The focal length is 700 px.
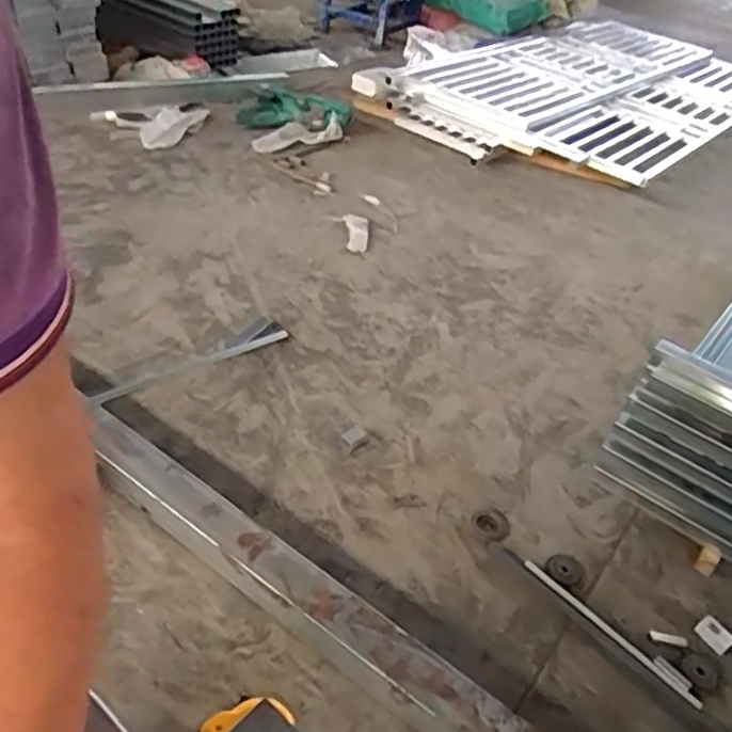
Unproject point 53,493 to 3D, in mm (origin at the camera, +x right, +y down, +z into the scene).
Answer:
(-133, 54, 298)

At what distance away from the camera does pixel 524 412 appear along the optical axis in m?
2.01

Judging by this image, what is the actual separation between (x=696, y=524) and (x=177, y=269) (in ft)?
5.70

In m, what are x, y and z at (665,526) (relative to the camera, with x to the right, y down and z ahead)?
(0.731, 0.392, 1.703)

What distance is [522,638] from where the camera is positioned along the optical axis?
1480mm

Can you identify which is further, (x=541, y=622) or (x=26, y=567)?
(x=541, y=622)

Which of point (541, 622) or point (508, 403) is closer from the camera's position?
point (541, 622)

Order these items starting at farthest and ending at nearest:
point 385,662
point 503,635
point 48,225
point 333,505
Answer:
point 333,505 → point 503,635 → point 385,662 → point 48,225

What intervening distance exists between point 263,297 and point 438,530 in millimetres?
1008

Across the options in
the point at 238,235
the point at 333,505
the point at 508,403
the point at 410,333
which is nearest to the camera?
the point at 333,505

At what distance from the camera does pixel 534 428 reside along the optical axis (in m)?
1.97

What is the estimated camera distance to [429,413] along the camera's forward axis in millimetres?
1968

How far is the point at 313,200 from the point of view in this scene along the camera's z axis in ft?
9.30

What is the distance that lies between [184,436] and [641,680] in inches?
46.79

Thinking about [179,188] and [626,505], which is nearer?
[626,505]

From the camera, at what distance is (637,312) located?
8.181ft

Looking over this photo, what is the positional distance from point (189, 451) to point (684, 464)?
1.20m

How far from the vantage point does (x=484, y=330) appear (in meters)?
2.32

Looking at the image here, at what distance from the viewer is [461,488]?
5.840ft

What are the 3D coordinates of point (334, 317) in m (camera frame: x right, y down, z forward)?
(-0.103, -0.158, 2.271)

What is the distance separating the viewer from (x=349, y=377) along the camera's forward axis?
2038mm

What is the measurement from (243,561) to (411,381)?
0.84 m

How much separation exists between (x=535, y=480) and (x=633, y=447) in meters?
0.27
